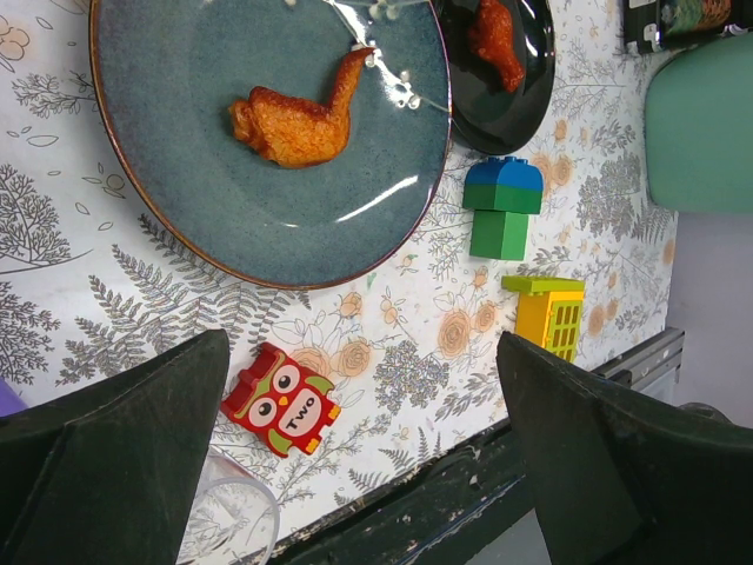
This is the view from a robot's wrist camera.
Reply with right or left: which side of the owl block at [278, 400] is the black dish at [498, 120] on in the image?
right
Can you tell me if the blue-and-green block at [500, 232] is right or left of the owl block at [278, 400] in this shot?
right
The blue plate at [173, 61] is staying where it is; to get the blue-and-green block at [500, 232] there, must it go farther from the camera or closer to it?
closer
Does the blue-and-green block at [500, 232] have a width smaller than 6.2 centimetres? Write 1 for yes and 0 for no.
1
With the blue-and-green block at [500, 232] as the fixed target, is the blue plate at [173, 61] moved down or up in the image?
down
